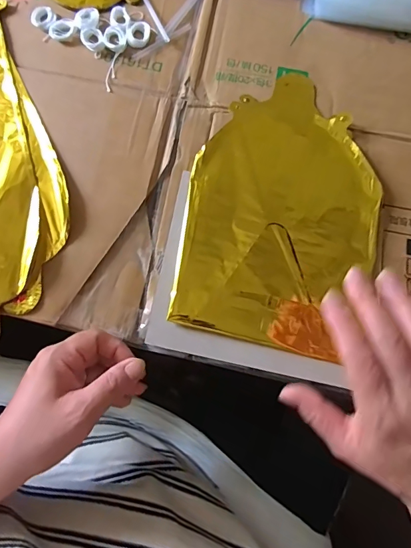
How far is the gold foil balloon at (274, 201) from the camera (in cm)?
37.5
